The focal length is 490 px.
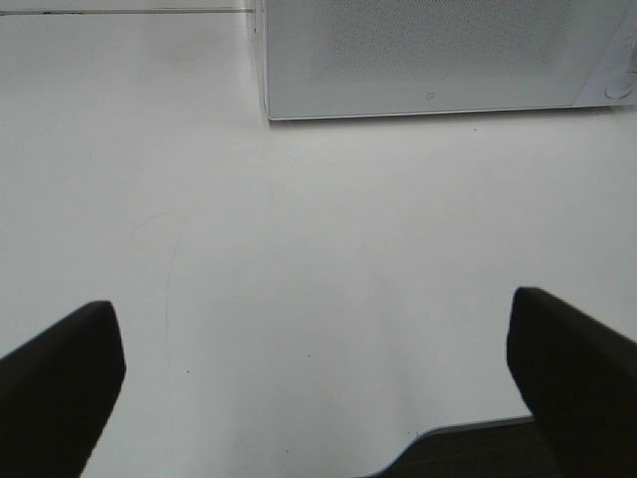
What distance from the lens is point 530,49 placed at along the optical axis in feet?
1.658

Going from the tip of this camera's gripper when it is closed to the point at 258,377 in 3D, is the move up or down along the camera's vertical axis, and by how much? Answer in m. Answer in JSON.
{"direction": "down", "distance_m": 0.089}

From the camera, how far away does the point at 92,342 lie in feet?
0.348

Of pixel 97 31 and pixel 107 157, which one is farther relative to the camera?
pixel 97 31

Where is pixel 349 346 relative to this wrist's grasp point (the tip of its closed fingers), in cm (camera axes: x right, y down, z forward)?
(2.6, 7.1, 27.0)

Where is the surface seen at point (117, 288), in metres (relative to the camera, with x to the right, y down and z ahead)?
(-0.166, 0.059, 0.412)

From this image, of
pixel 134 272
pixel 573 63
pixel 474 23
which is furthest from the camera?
pixel 573 63

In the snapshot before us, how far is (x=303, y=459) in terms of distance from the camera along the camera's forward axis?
33.7 centimetres

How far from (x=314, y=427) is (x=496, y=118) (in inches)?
16.31

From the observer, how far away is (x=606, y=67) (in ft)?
1.747

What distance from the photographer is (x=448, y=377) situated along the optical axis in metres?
0.379

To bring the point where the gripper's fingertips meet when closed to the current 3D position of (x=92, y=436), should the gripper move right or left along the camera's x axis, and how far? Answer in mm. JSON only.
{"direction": "left", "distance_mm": 48}

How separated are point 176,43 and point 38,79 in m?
0.171

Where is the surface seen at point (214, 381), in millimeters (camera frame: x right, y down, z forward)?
(-76, 122, 367)

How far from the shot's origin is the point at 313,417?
1.162 feet

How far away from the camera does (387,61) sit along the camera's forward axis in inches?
19.54

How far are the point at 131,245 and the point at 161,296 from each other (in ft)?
0.206

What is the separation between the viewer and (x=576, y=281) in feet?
1.451

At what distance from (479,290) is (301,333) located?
16.1 centimetres

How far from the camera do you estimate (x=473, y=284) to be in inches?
17.08

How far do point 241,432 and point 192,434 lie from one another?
0.110 feet

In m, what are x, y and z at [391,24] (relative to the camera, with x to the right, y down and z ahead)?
(0.070, -0.181, 0.465)

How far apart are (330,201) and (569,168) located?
0.873 ft

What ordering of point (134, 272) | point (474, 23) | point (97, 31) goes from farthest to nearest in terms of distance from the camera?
point (97, 31)
point (474, 23)
point (134, 272)

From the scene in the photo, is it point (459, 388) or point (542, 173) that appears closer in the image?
point (459, 388)

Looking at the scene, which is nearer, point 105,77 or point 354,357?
point 354,357

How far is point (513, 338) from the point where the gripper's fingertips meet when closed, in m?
0.048
